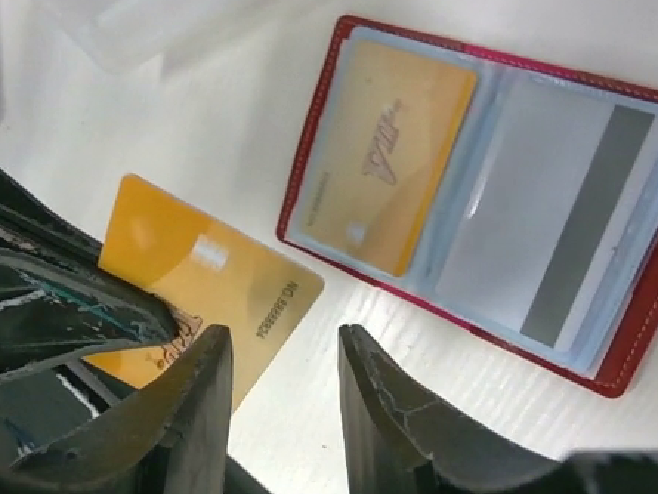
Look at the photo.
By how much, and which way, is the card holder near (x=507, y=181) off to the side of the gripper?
82 mm to the right
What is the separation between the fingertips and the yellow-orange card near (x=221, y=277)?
24 mm
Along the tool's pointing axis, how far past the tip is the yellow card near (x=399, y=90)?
133 mm
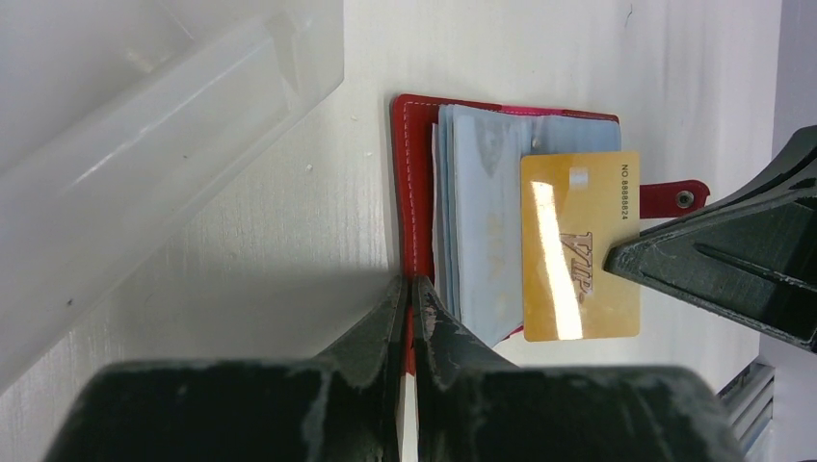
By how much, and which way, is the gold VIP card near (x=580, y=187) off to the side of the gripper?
75 mm to the right
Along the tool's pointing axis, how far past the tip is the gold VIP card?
50 mm
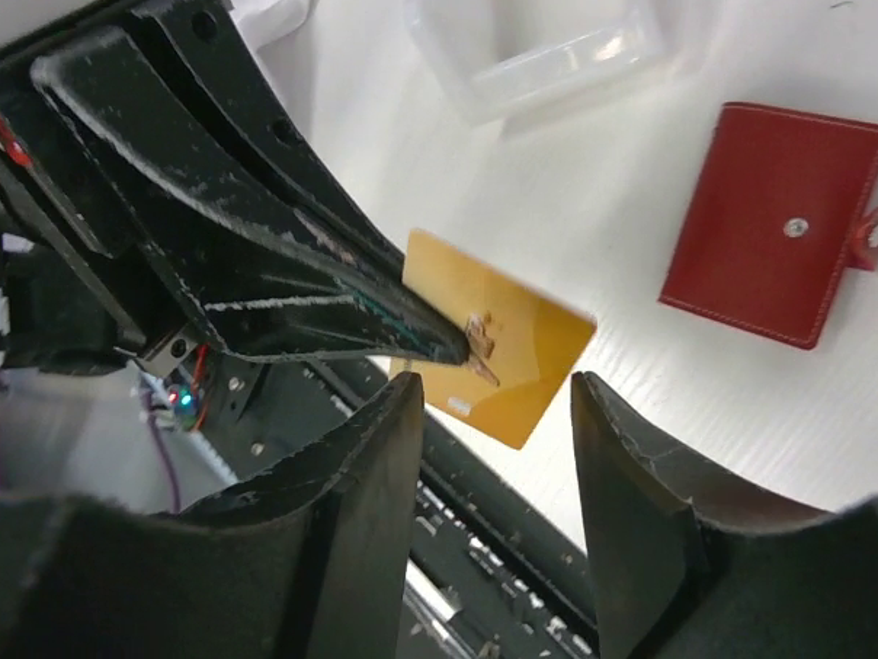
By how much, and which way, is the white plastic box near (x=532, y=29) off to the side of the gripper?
21 mm to the right
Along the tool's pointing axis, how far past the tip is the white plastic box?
292 mm
